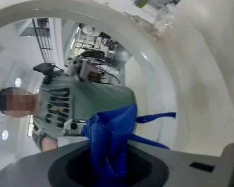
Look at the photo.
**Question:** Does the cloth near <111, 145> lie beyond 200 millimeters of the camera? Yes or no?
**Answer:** no

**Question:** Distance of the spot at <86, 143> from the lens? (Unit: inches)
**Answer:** 3.1 inches

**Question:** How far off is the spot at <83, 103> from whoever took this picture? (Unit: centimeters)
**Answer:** 44.2 centimeters

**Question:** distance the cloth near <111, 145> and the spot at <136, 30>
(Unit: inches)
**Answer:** 10.5 inches

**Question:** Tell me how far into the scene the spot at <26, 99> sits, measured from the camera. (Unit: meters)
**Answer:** 0.365 meters

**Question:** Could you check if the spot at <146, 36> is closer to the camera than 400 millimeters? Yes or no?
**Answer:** yes

